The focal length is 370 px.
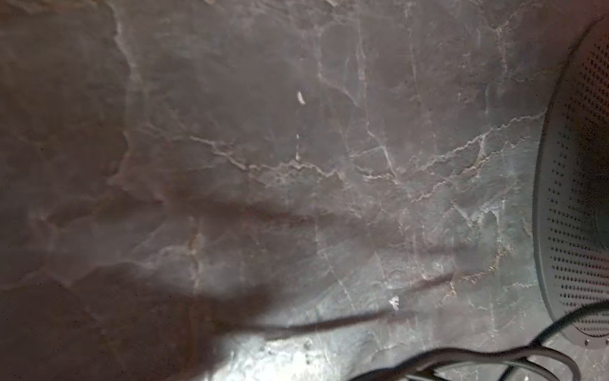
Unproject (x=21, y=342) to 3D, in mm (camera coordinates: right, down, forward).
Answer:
(-64, 33, 90)

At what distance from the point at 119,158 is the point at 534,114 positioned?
178 mm

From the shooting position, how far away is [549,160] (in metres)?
0.179

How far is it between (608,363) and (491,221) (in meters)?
0.177

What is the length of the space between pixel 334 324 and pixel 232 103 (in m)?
0.076

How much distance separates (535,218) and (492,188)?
3.8 centimetres

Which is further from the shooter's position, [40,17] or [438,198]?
[438,198]

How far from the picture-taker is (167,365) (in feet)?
0.342

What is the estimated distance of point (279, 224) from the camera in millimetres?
117

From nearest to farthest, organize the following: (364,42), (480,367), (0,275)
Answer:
1. (0,275)
2. (364,42)
3. (480,367)

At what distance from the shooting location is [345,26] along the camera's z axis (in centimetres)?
12.3

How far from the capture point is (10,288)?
8.9cm

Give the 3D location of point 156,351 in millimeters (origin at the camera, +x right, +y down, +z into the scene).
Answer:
(-39, 41, 103)

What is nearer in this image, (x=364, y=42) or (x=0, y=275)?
(x=0, y=275)

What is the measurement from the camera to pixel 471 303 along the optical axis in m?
0.162

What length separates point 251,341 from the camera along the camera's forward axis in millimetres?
115

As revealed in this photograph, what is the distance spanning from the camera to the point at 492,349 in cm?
17.2

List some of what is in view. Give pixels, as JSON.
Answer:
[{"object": "thin black flexible cable", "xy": [474, 357]}]
